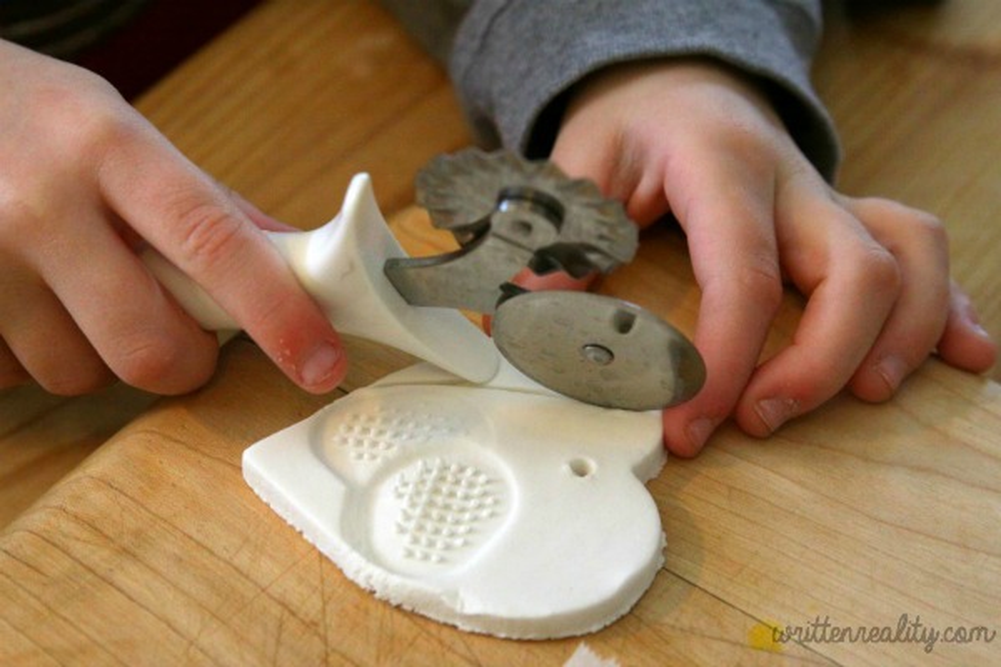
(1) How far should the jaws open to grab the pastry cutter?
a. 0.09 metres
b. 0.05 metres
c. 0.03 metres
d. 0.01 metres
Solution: b
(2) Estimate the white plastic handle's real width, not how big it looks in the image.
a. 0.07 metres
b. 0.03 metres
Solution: b
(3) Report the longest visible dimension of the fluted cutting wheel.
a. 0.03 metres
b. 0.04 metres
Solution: b
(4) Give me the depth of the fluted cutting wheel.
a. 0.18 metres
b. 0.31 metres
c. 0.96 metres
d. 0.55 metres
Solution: b
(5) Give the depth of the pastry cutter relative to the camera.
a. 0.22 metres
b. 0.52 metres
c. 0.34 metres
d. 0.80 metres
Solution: c
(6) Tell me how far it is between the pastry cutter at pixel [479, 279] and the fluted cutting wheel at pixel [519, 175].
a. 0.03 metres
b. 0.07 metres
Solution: a
